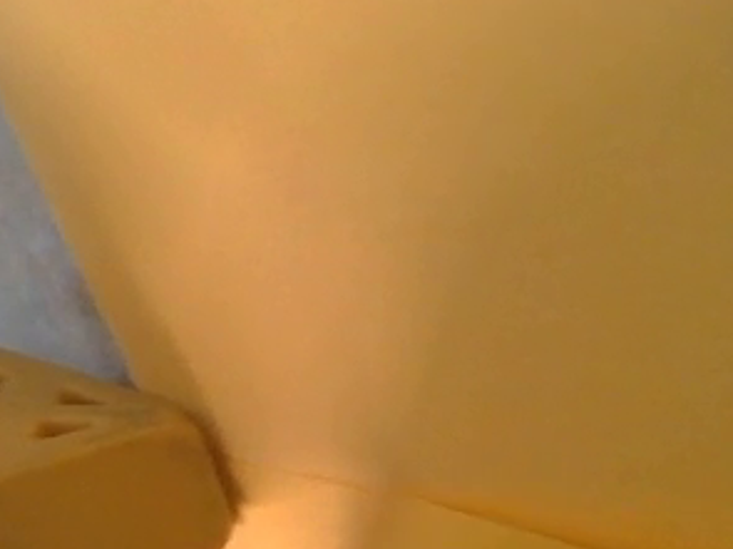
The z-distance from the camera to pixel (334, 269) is 8 centimeters.
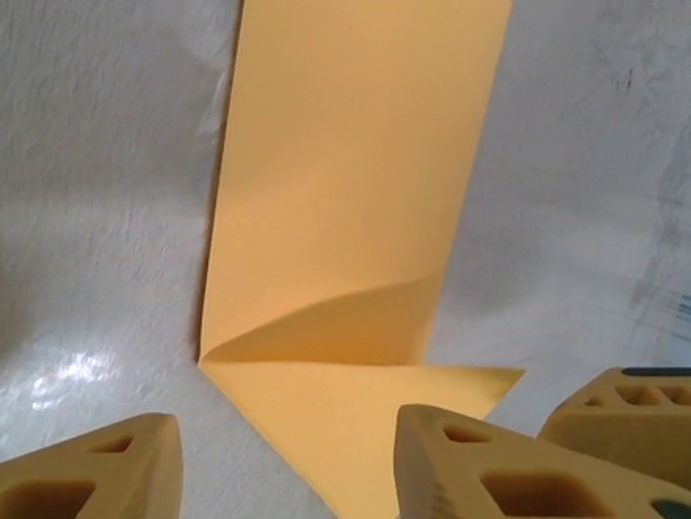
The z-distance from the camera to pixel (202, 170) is 11 centimeters.
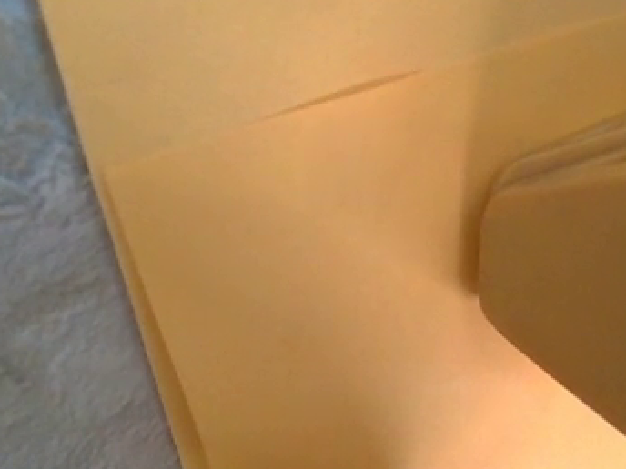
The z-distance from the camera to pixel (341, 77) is 7 centimeters.
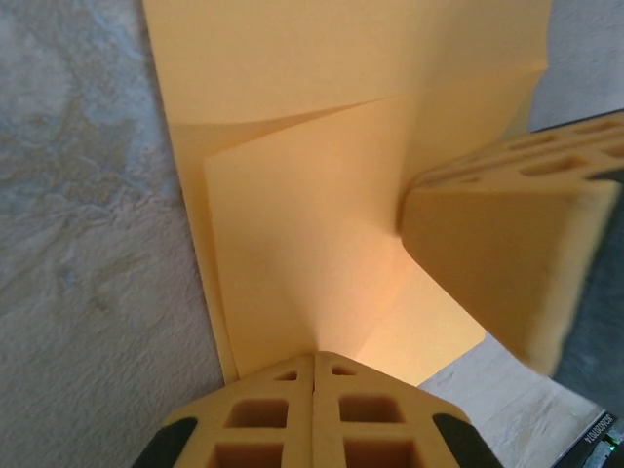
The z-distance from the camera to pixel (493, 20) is 8 centimeters.
